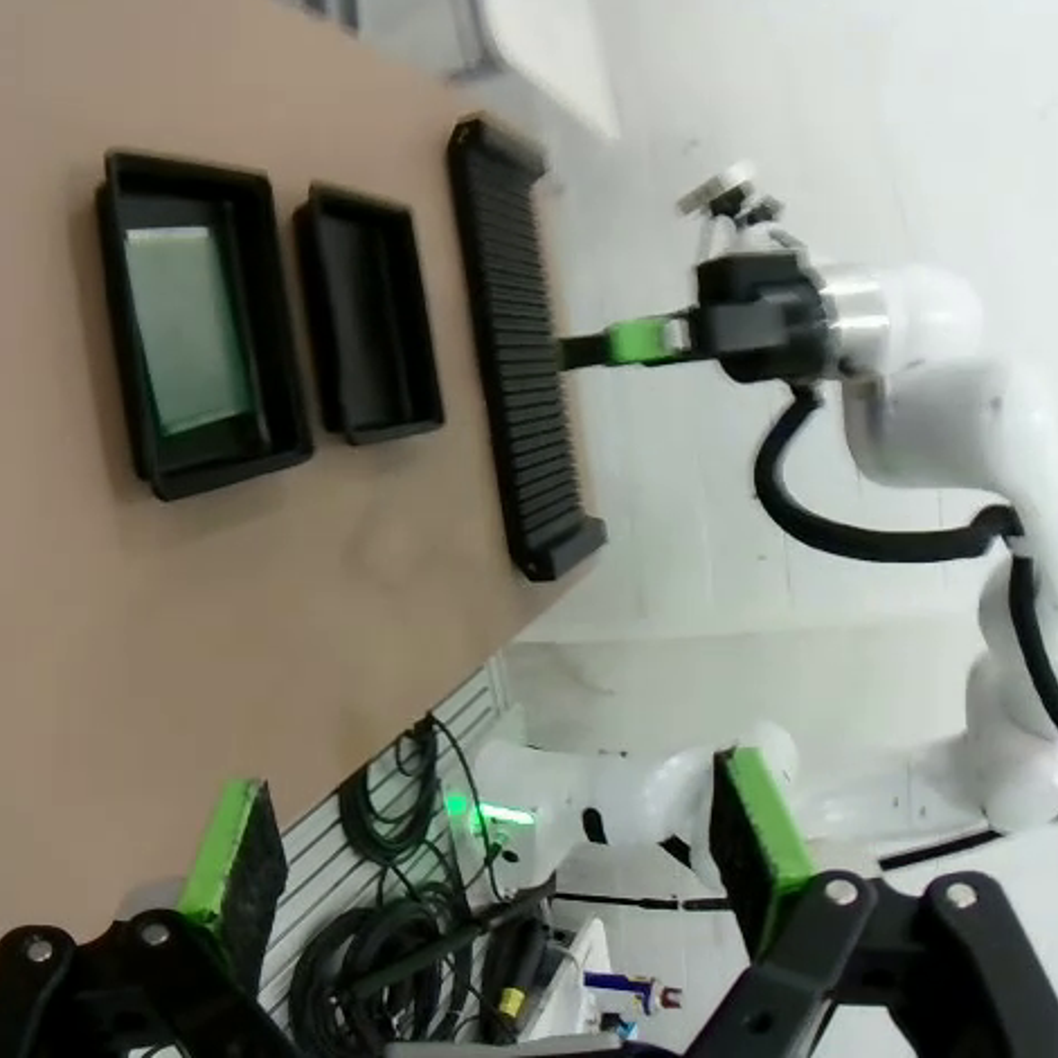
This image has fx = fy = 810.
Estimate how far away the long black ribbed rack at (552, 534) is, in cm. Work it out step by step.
True size ≈ 46.8 cm
Edges: (487, 122), (562, 573)
Apparent size = √((562 - 487)² + (573 - 122)²) = 457 px
Distance from the camera = focal length × true size / apparent size = 810 × 46.8 / 457 = 82.9 cm
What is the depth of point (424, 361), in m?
0.649
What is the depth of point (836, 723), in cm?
184.7
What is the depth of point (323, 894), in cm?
72.2
